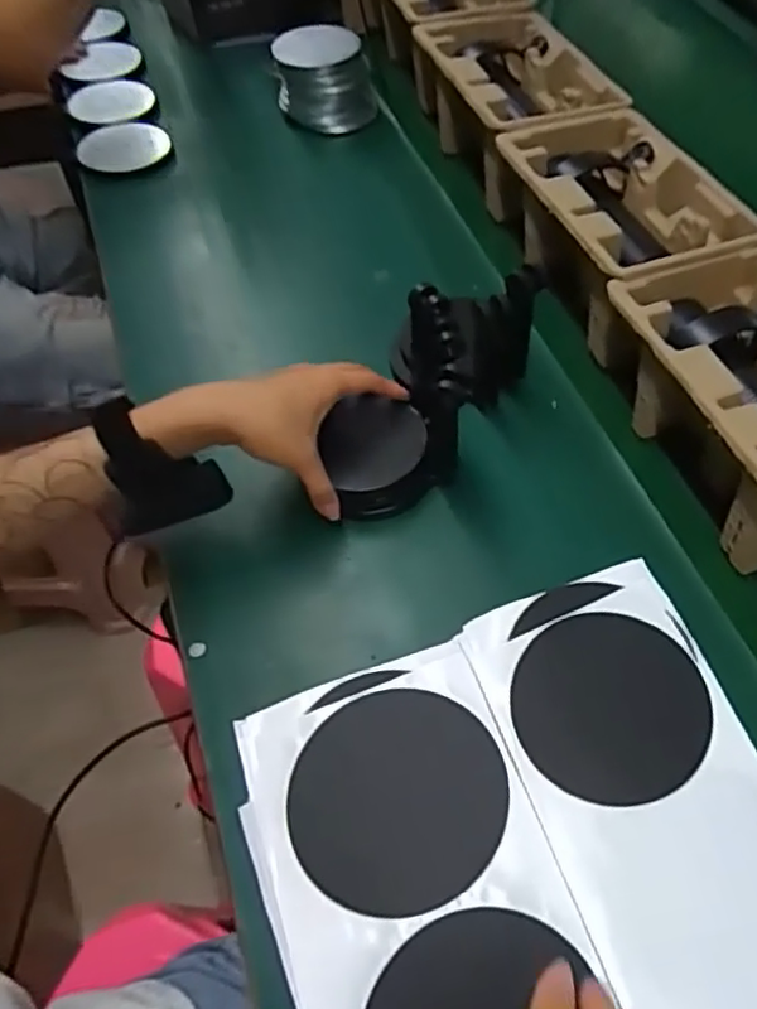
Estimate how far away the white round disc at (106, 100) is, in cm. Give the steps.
Endpoints: (66, 109), (156, 96)
Real size ≈ 10.6 cm
Size in the image = √((156 − 66)² + (109 − 96)²) = 91 px
Focal length ≈ 760 px
Depth = focal length × real size / size in the image = 760 × 10.6 / 91 = 88.5 cm
